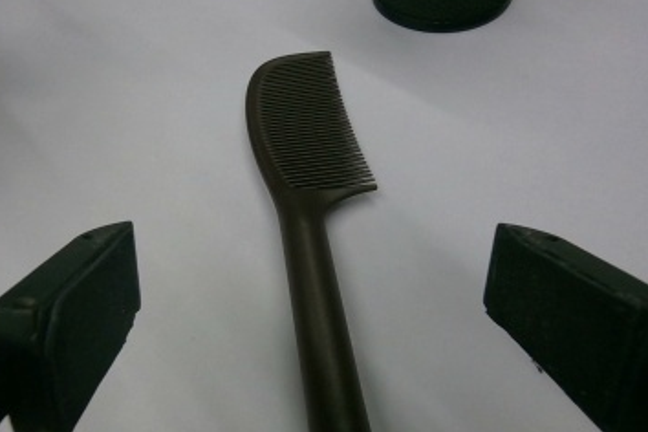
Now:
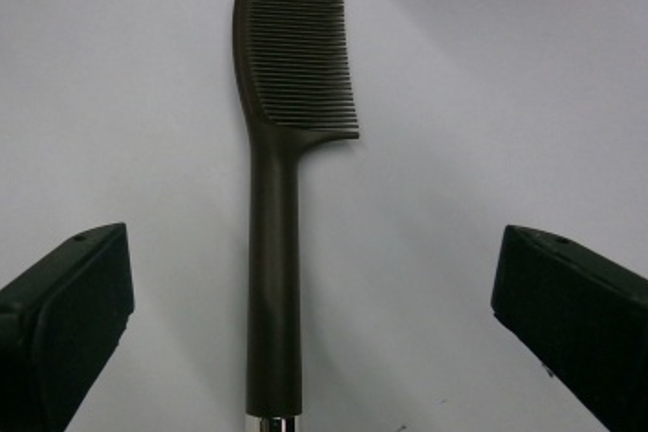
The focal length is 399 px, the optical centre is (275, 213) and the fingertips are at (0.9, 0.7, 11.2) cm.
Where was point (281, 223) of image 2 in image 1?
[318, 274]
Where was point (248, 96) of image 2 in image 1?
[268, 170]
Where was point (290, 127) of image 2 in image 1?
[311, 189]
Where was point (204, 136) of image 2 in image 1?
[233, 214]
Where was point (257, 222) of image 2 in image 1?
[294, 278]
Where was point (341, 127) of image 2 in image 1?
[359, 182]
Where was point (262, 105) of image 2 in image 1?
[283, 176]
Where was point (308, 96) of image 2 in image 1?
[323, 161]
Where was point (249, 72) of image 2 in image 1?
[267, 151]
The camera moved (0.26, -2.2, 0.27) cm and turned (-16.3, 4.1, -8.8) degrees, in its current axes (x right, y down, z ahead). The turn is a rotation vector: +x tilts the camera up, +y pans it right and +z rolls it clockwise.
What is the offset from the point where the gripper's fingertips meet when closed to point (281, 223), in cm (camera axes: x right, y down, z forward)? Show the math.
In image 1: (318, 274)
Lens distortion: small
Corrected for the turn = (318, 274) rotated by (16.3, -4.1, 8.8) degrees = (288, 164)
Parallax in y = 164 - 223 = -59 px
Pixels from centre = 164 - 213 = -49 px
Depth = (focal length * move down - pixels from centre * move ahead) / parallax = (399 * (-2.2) - (-49) * 0.27) / (-59) = (-877.8 - (-13.23)) / (-59) = -864.57 / (-59) = 14.7 cm
Right of the camera = (x - centre x) * depth / focal length = (281 - 275) * 14.7 / 399 = 0.2 cm
Down from the camera = (y - centre y) * depth / focal length = (223 - 213) * 14.7 / 399 = 0.4 cm
From the fingertips = (right, down, depth) - fingertips = (0.2, 0.4, 14.7) - (0.9, 0.7, 11.2) = (-0.7, -0.3, 3.5) cm
Between the fingers? no
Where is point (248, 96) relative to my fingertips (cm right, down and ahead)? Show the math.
In image 1: (268, 170)
Lens distortion: small
Corrected for the turn = (268, 170) rotated by (16.3, -4.1, 8.8) degrees = (254, 45)
Parallax in y = 45 - 96 = -51 px
Pixels from centre = 45 - 213 = -168 px
Depth = (focal length * move down - pixels from centre * move ahead) / parallax = (399 * (-2.2) - (-168) * 0.27) / (-51) = (-877.8 - (-45.36)) / (-51) = -832.44 / (-51) = 16.3 cm
Right of the camera = (x - centre x) * depth / focal length = (248 - 275) * 16.3 / 399 = -1.1 cm
Down from the camera = (y - centre y) * depth / focal length = (96 - 213) * 16.3 / 399 = -4.8 cm
From the fingertips = (right, down, depth) - fingertips = (-1.1, -4.8, 16.3) - (0.9, 0.7, 11.2) = (-2.0, -5.5, 5.1) cm
Between the fingers? no
